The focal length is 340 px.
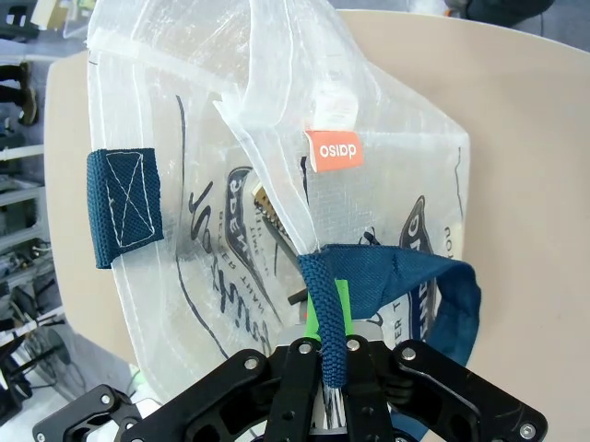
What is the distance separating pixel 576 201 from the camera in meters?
0.261

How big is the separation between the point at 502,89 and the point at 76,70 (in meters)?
0.729

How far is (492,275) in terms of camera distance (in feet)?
1.033

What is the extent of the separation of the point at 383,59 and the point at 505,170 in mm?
177

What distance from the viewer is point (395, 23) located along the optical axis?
0.311m

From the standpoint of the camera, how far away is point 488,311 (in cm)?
32.2

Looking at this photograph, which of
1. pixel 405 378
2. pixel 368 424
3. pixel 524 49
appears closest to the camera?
pixel 368 424

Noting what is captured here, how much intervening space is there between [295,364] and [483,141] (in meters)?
0.312

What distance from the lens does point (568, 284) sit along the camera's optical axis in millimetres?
277

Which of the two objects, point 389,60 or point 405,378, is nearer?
point 405,378

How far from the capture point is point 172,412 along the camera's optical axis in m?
0.075

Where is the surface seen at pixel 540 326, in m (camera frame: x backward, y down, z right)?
(-0.297, 0.109, 0.286)

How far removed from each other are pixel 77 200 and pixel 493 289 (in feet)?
2.312

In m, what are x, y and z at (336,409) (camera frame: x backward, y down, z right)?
(-0.087, 0.051, 0.013)

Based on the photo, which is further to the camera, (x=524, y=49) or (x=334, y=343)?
(x=524, y=49)

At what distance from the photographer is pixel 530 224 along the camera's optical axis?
0.289m

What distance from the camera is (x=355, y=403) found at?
0.246 feet
